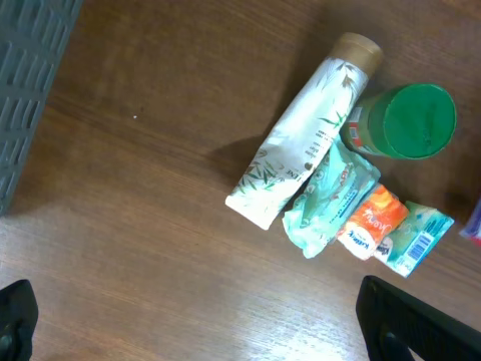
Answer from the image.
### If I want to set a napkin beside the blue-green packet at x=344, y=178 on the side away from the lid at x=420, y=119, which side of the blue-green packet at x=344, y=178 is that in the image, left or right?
left

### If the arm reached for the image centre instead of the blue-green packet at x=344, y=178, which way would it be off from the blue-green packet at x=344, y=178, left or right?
left

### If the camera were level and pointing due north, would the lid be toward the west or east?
east

